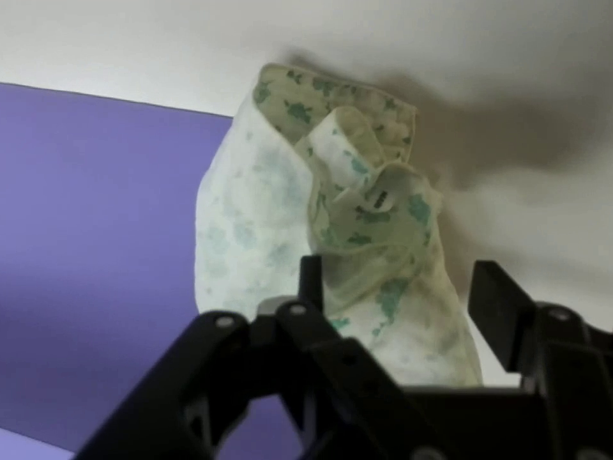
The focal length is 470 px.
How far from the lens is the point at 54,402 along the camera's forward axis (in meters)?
0.280

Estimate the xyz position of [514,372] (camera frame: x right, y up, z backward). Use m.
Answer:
(0.061, -0.042, -0.136)

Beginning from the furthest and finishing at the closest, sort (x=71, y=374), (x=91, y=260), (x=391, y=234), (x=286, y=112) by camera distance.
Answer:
1. (x=71, y=374)
2. (x=91, y=260)
3. (x=286, y=112)
4. (x=391, y=234)

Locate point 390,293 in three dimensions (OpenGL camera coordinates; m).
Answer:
(0.032, -0.024, -0.176)

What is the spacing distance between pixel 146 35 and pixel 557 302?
0.256m

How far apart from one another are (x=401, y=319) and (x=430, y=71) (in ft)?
0.393

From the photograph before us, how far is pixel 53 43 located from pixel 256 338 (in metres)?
0.178

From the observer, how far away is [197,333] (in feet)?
0.366

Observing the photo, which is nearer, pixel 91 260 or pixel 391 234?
pixel 391 234

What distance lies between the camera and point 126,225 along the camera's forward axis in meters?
0.244

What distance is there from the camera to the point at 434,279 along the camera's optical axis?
0.605ft

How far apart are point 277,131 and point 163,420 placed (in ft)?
0.389

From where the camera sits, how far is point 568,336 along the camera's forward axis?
11.2 centimetres

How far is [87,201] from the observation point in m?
0.240

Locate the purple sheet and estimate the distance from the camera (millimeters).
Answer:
(64, 211), 241 millimeters

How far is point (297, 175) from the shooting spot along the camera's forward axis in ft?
0.577

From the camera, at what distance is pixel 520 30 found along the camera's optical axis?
0.704ft

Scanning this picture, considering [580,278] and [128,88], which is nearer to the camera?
[128,88]
